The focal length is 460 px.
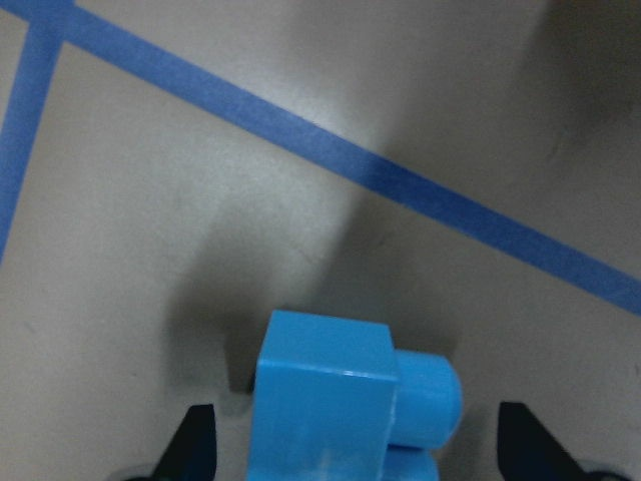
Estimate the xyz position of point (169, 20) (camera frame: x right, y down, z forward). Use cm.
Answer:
(-4.3, -6.1, 12.9)

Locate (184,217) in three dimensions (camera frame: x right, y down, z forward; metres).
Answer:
(-0.044, -0.007, 0.146)

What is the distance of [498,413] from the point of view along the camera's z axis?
0.502 feet

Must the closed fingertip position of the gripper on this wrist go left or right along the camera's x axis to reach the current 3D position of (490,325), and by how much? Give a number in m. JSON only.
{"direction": "right", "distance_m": 0.042}

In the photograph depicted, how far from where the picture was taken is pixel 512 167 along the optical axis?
13.7 cm

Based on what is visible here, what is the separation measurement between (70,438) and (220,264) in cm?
9.1

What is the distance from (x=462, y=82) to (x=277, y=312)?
0.085m

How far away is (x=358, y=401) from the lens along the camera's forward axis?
116 millimetres

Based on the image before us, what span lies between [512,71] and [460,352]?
0.293ft

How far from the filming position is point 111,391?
0.537 ft

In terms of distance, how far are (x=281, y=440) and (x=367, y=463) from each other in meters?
0.023

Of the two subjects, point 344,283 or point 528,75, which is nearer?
point 528,75

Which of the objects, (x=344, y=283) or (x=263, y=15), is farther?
(x=344, y=283)

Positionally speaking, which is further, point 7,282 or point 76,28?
point 7,282

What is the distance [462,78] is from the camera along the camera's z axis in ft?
0.428

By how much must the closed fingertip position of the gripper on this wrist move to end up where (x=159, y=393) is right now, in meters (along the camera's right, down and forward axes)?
(-0.070, -0.004, 0.003)

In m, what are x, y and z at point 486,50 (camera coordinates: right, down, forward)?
(0.045, -0.052, 0.128)

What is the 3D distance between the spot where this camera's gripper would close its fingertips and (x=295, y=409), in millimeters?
50

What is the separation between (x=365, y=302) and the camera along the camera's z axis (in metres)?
0.151

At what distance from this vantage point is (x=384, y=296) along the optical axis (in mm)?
150

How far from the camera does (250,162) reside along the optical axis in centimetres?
14.0

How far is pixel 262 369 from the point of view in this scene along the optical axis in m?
0.115

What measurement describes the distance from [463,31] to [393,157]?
39mm

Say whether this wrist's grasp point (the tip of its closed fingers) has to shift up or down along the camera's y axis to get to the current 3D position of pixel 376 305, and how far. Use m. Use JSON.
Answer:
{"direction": "up", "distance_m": 0.037}

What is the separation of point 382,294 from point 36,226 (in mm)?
113
